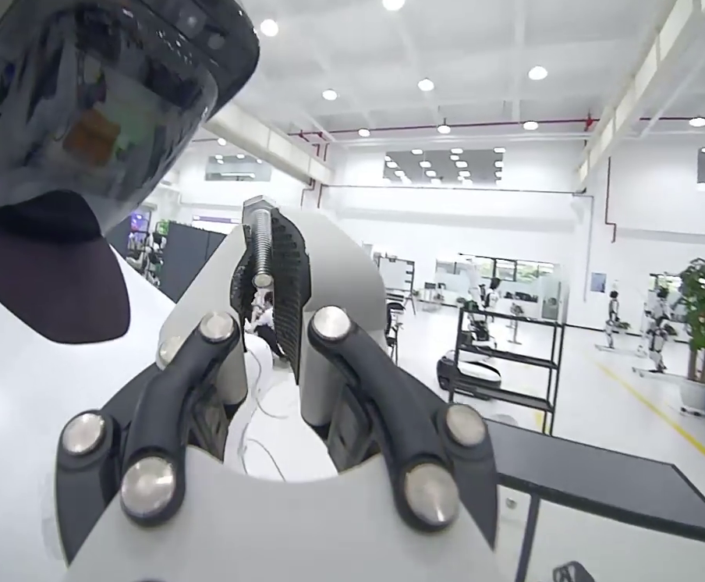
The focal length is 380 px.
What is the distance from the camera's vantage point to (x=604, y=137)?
5.962 m

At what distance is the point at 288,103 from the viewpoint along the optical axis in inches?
253.71

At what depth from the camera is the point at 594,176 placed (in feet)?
21.882

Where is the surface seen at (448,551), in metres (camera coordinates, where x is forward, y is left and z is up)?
(0.060, -0.013, -0.037)

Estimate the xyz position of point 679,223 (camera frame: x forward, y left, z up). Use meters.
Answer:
(6.115, -5.004, 1.010)

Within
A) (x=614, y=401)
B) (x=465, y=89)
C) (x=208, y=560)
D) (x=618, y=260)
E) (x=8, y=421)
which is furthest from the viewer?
(x=618, y=260)

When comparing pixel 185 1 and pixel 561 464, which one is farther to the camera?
pixel 561 464

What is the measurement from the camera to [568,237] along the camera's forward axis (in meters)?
6.774

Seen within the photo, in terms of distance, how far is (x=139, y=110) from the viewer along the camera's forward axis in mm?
219

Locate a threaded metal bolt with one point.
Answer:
(258, 250)

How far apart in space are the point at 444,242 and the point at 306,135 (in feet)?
11.400

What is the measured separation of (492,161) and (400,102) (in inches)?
84.18

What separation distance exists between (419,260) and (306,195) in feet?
8.330

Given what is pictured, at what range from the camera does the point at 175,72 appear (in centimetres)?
21.8

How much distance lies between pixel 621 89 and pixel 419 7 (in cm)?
318.3

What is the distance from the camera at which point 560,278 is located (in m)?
6.716

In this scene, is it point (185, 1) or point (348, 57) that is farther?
point (348, 57)

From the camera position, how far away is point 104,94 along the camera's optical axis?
0.198m
